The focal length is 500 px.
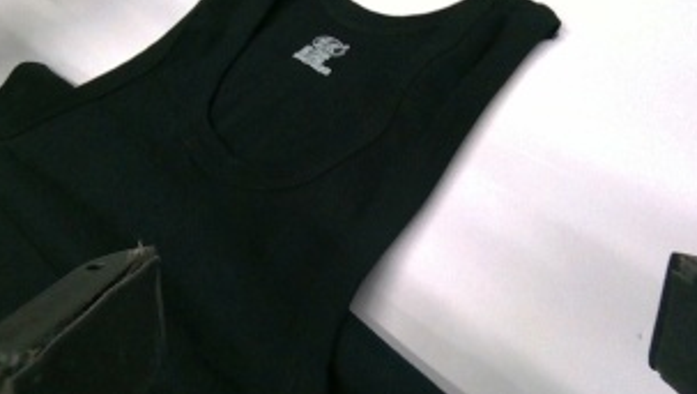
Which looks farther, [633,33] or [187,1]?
[187,1]

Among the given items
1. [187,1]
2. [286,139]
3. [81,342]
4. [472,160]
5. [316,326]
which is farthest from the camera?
[187,1]

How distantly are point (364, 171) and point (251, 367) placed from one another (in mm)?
99

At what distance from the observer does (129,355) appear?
0.078 m

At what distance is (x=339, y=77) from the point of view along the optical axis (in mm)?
271

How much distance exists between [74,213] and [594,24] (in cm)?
28.4

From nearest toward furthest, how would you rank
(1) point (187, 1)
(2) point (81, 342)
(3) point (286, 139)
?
(2) point (81, 342) < (3) point (286, 139) < (1) point (187, 1)

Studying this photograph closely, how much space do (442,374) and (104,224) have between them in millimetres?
184

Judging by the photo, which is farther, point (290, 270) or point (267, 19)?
point (267, 19)

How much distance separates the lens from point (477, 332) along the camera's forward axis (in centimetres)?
18.6

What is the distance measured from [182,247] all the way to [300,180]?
0.208 ft

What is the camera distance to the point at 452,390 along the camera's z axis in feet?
0.583

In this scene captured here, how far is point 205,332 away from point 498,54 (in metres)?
0.191

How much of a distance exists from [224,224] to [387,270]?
82 mm

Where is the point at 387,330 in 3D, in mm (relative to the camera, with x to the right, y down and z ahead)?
(16, 53, 196)

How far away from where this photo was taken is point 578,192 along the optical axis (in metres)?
0.206

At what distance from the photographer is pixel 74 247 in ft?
0.834

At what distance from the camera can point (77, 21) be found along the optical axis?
14.75 inches

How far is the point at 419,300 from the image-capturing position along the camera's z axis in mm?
199

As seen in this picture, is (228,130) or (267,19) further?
(267,19)

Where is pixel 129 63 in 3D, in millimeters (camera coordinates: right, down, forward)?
(-139, -85, 326)

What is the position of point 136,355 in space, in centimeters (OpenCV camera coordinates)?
(-3.4, 2.6, 8.0)

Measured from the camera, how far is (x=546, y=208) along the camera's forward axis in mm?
205
